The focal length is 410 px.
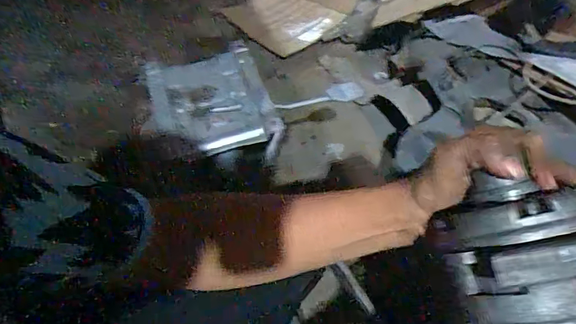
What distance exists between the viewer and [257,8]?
4.778 ft

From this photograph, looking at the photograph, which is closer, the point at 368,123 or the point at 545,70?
the point at 545,70

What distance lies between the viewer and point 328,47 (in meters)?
1.34

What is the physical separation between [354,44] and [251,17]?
15.42 inches

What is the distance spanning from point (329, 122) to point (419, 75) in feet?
0.89

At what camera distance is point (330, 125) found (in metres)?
1.13

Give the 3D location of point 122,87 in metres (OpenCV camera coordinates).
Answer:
(-0.258, -0.117, 0.645)

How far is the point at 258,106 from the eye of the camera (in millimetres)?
654

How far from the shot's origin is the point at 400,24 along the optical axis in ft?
3.74

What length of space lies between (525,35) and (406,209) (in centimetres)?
72.2

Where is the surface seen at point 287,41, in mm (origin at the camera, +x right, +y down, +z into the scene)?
(-3, -392, 1337)

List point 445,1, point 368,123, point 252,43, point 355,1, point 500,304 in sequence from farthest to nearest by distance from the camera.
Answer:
1. point 355,1
2. point 252,43
3. point 368,123
4. point 445,1
5. point 500,304

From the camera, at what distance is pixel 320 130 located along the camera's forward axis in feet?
3.71

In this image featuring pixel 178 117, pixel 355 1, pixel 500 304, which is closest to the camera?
pixel 500 304

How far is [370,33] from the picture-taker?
124.4 cm

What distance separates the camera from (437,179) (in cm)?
30.3

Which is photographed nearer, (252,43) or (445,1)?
(445,1)

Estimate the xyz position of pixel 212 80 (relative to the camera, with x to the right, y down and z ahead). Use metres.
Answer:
(-0.128, -0.138, 0.698)

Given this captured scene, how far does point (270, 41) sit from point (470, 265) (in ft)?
3.94

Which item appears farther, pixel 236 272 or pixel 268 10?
pixel 268 10

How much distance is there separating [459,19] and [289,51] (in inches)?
20.82

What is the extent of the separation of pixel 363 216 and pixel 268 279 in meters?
0.10

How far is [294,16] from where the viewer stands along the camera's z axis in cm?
147.4
